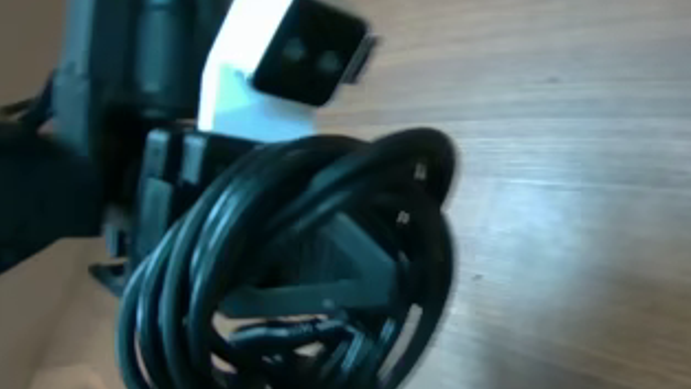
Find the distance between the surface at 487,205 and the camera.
46.8 centimeters.
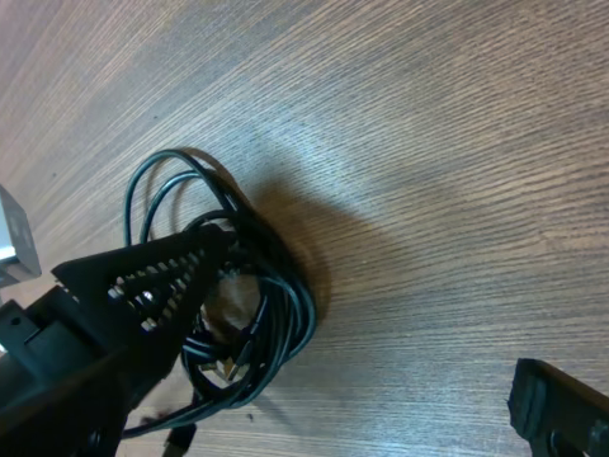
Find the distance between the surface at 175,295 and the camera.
20.0 centimeters.
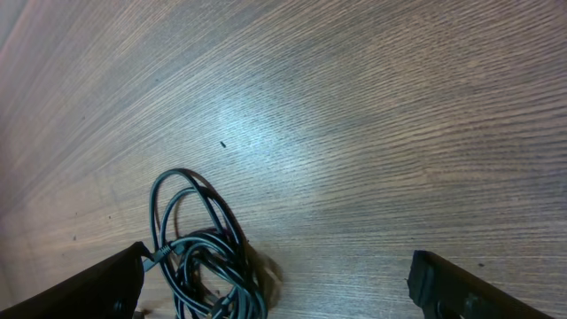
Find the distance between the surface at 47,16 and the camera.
40.0 centimeters.
